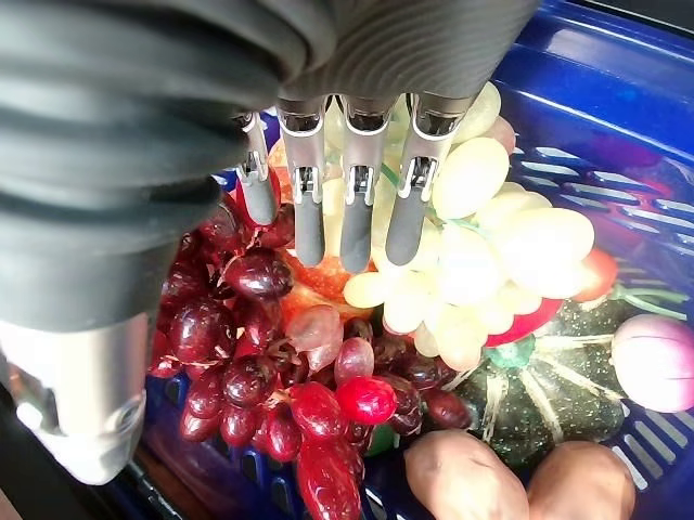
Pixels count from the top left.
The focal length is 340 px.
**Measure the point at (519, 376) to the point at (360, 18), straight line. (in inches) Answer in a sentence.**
The point at (360, 18) lies at a distance from the point at (519, 376) of about 12.1 inches.

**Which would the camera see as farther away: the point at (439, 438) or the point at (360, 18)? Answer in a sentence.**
Ranking the point at (439, 438) and the point at (360, 18) by depth, the farther comes out as the point at (439, 438).

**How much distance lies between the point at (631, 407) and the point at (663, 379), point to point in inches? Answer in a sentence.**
distance from the point at (631, 407) to the point at (663, 379) is roughly 1.5 inches

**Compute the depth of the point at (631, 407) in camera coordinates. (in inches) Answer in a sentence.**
In this image, the depth of the point at (631, 407) is roughly 10.8 inches.

